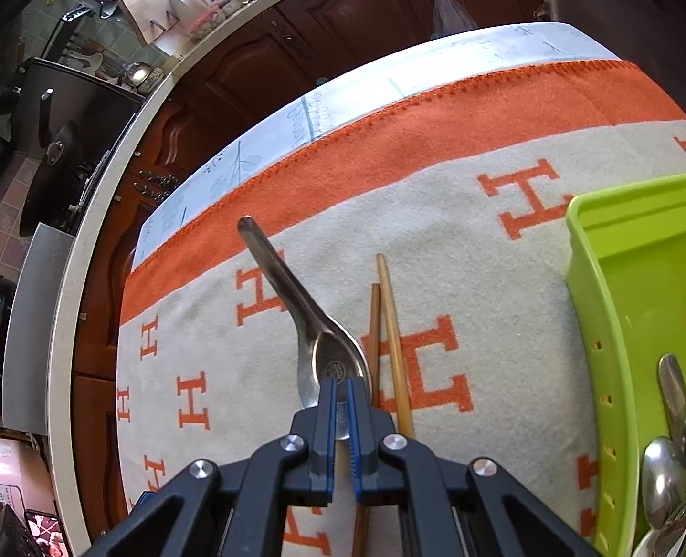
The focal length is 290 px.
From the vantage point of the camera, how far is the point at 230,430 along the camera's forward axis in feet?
0.541

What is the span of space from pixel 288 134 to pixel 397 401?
0.811 feet

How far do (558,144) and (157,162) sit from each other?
0.712 meters

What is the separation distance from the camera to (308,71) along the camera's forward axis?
0.688 meters

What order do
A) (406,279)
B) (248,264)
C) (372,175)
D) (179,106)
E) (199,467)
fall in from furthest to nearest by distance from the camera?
(179,106)
(248,264)
(372,175)
(406,279)
(199,467)

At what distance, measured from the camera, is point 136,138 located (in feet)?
1.538

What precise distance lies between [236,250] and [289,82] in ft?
2.471

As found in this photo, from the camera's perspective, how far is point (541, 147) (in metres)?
0.129

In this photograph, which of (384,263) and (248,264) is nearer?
(384,263)

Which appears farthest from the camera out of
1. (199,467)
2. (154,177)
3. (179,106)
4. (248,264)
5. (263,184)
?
(179,106)

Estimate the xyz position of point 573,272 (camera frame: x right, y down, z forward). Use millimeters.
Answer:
(91, -5, 89)

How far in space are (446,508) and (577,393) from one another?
85 mm

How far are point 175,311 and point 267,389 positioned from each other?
143mm

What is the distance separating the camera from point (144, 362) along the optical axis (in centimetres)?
25.1

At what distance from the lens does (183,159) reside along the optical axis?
609mm

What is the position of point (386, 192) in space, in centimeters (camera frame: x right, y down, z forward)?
(2.6, -5.2, 16.9)

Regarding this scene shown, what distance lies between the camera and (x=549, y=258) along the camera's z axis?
0.112 metres

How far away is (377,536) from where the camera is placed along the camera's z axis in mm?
100

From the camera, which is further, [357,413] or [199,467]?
[357,413]

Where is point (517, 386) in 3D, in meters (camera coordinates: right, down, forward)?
(0.074, 0.044, 0.101)

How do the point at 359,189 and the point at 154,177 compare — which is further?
the point at 154,177

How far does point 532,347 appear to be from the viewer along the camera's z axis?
0.340 ft

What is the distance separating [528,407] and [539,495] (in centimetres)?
4.2
